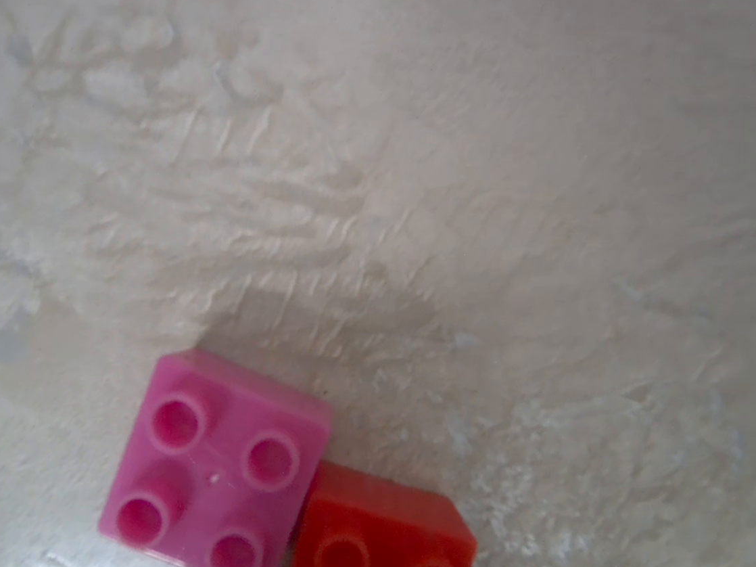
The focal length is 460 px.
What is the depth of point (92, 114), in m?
0.093
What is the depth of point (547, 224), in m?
0.099
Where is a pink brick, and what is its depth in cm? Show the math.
Location: (227, 442)
Edges: (130, 435), (303, 502)
Size in pixels = sqrt((303 - 130)**2 + (502 - 435)**2) = 186 px
Real size ~ 3.2 cm
Depth = focal length * real size / size in pixels = 460 * 3.2 / 186 = 7.9 cm
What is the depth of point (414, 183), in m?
0.097
